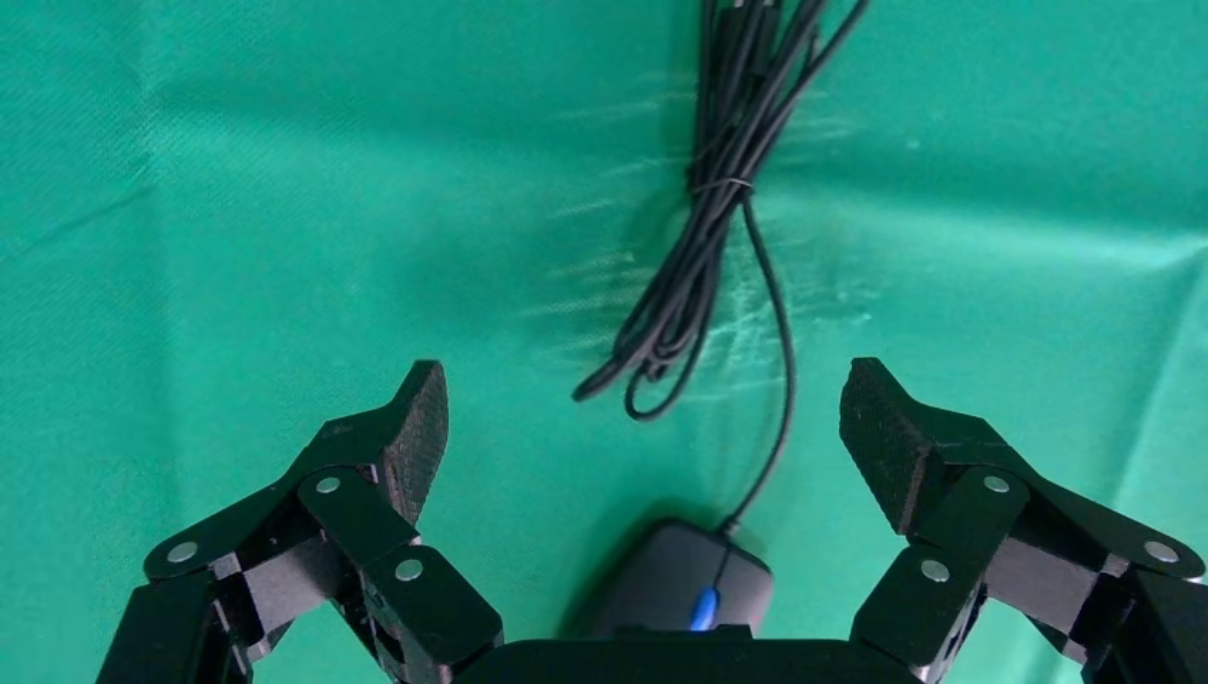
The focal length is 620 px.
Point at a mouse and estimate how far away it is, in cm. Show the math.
Location: (685, 584)
Edge pixels: (606, 579), (771, 574)
Size in the image = √((771 − 606)² + (579 − 574)²) = 165 px
True size ≈ 5.9 cm
Distance = focal length × true size / size in the image = 620 × 5.9 / 165 = 22.2 cm
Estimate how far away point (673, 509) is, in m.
0.217
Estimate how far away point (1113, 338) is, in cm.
22.2
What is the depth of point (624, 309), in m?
0.197
